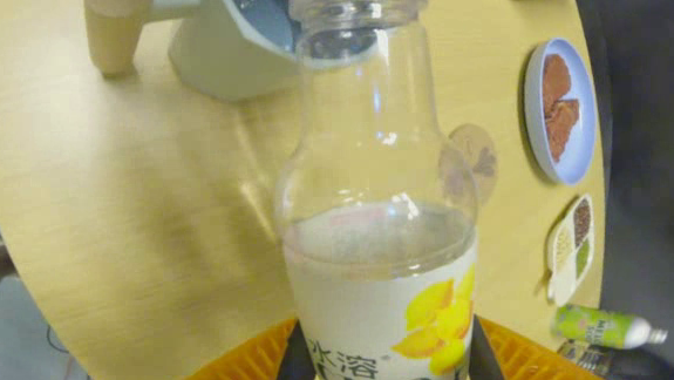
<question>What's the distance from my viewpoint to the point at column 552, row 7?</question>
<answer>Its depth is about 414 mm.</answer>
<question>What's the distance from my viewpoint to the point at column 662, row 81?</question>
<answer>Its depth is about 507 mm.</answer>
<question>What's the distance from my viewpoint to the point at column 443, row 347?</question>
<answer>Its depth is about 102 mm.</answer>
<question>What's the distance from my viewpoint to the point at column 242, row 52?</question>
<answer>Its depth is about 135 mm.</answer>
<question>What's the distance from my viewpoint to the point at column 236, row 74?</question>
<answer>Its depth is about 163 mm.</answer>
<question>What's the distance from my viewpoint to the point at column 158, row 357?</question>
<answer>Its depth is about 213 mm.</answer>
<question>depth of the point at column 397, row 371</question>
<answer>Depth: 102 mm.</answer>
